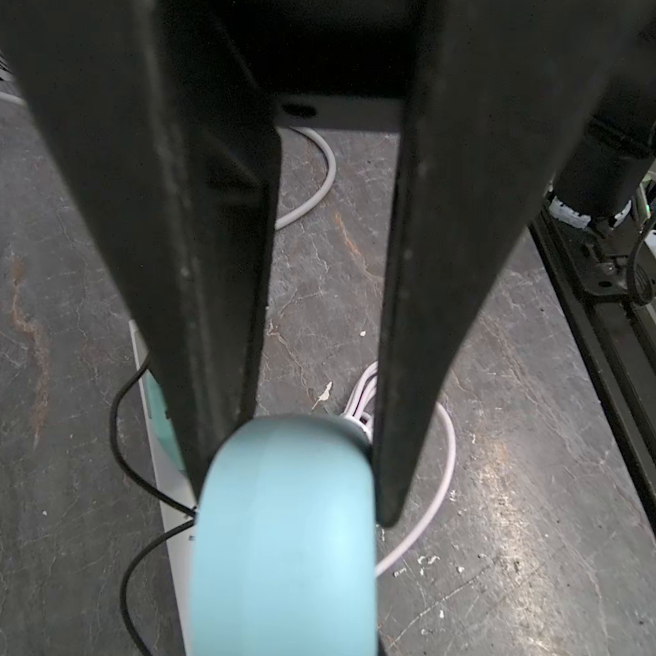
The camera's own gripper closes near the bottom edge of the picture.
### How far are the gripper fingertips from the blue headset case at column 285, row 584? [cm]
3.7 cm

